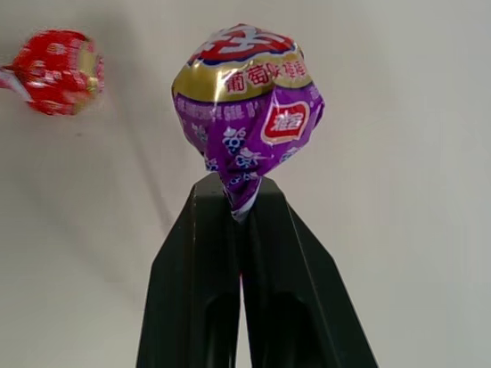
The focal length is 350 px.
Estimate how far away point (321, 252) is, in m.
0.067
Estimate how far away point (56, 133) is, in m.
0.129
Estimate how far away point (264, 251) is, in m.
0.066
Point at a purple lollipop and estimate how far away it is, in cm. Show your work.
Location: (248, 110)
Edges: (210, 37), (283, 161)
Size in pixels = sqrt((283 - 210)^2 + (161 - 37)^2) = 144 px
Real size ≈ 3.0 cm
Distance from the camera = focal length * real size / size in pixels = 350 * 3.0 / 144 = 7.3 cm
